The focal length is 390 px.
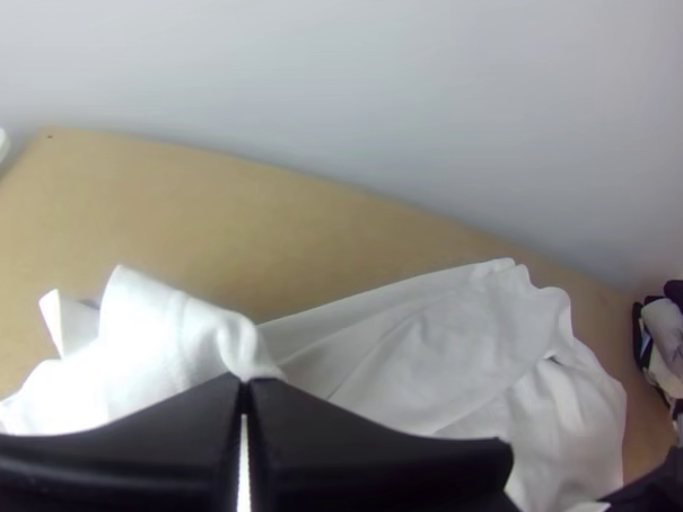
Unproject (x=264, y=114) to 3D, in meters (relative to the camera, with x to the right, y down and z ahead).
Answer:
(-0.098, -0.198, 0.509)

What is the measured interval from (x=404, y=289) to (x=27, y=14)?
24.47 inches

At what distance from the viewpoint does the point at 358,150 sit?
56.2 centimetres

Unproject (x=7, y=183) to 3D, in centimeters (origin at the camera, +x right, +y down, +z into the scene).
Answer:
(-32.3, -8.1, 27.6)

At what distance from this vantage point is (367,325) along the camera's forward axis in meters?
0.329

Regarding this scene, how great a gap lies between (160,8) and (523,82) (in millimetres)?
506

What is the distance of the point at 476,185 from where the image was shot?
616 millimetres

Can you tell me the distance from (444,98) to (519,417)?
0.412 m

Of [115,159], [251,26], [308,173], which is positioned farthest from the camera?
[308,173]

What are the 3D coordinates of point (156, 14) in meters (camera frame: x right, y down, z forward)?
(-0.214, -0.320, 0.390)

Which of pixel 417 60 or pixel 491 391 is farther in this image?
pixel 417 60

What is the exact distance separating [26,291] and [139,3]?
1.284ft

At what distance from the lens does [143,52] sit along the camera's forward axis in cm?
42.1

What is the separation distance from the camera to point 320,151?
55.7 centimetres

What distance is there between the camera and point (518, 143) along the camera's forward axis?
56.4 cm

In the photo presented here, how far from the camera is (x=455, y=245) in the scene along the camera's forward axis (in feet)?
1.582

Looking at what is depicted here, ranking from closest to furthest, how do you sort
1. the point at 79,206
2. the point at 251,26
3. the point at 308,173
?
the point at 79,206
the point at 251,26
the point at 308,173

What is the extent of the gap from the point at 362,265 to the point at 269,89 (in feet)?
0.910

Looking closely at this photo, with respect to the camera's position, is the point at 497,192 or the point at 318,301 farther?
the point at 497,192

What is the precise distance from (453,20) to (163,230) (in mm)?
442

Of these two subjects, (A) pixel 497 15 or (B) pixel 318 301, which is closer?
(B) pixel 318 301

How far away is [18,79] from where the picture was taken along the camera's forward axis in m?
0.399

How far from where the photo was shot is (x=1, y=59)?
0.369 meters
